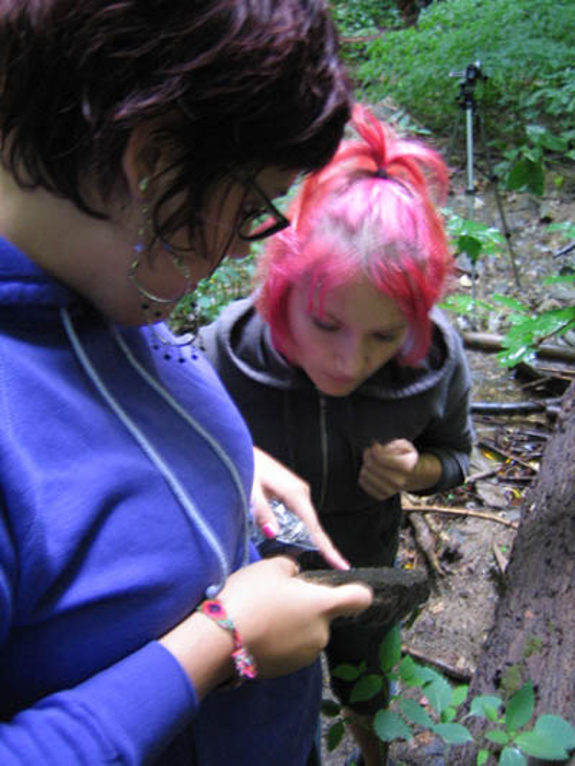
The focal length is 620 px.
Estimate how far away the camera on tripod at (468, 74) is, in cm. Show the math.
Endpoints: (449, 76), (482, 64)
True span ~ 27.3 cm
Span in the image = sqrt((482 - 449)**2 + (76 - 64)**2) = 35 px
Distance from the camera = focal length * true span / span in the image = 620 * 27.3 / 35 = 483.6 cm
